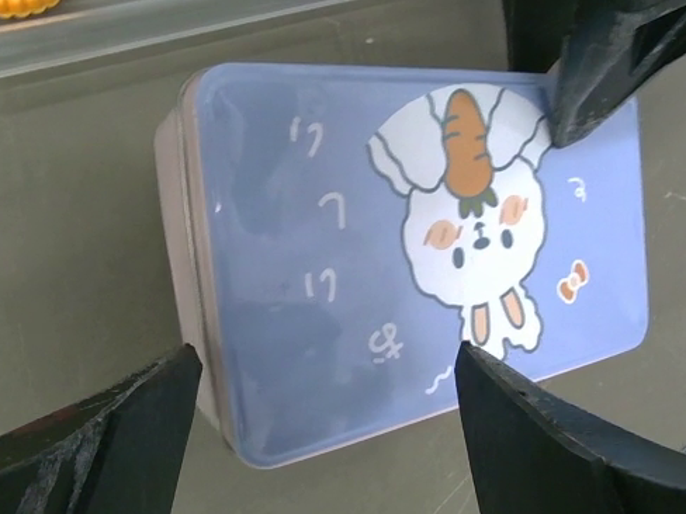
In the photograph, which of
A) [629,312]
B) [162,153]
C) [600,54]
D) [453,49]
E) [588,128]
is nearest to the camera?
[600,54]

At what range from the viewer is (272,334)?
0.524ft

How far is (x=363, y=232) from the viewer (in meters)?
0.175

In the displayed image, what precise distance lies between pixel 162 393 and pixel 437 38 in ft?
0.656

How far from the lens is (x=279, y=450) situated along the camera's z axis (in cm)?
15.9

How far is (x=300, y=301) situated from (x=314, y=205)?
29mm

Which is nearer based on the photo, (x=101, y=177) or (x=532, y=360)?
(x=101, y=177)

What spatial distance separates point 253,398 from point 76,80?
12.0cm

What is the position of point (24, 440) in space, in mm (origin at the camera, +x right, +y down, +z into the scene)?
(-49, 28, 83)

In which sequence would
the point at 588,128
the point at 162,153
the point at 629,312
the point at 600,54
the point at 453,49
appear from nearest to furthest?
the point at 600,54, the point at 162,153, the point at 588,128, the point at 629,312, the point at 453,49

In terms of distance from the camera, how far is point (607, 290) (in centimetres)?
22.5

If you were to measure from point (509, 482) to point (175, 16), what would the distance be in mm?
180

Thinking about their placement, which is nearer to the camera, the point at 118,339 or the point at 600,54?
the point at 600,54

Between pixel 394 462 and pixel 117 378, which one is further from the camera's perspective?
pixel 394 462

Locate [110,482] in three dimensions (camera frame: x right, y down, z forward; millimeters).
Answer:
(-39, 38, 89)

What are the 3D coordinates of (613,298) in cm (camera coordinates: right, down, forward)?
(11.2, 1.7, 22.7)

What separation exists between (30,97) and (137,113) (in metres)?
0.033

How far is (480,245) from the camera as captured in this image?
19.7cm

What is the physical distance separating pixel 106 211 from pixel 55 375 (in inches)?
2.27

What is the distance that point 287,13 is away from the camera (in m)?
0.214

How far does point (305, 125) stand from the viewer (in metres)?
0.163

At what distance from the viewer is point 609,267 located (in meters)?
0.226

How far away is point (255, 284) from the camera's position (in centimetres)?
15.8
